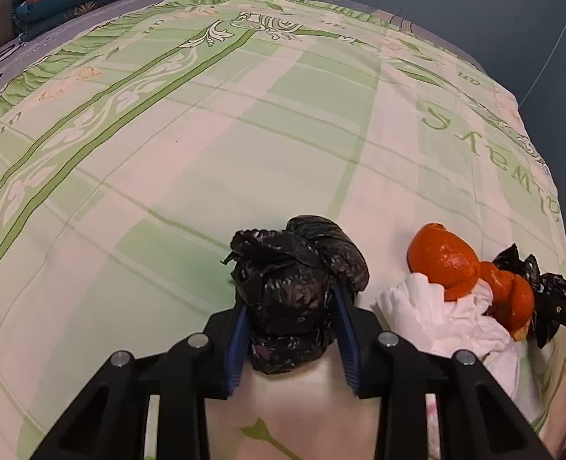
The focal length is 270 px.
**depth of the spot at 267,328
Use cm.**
The estimated depth of the spot at 267,328 from the camera is 10.6 centimetres.

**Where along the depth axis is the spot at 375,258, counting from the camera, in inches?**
Relative to the camera, the spot at 375,258 sits at a depth of 7.0 inches.

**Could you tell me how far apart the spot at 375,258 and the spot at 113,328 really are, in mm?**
Between the spot at 375,258 and the spot at 113,328, the distance is 176 millimetres.

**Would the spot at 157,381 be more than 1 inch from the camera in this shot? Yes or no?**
yes

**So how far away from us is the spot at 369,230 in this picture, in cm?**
The spot at 369,230 is at a depth of 19.1 centimetres.

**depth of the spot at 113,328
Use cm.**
The spot at 113,328 appears at a camera distance of 12.3 centimetres.

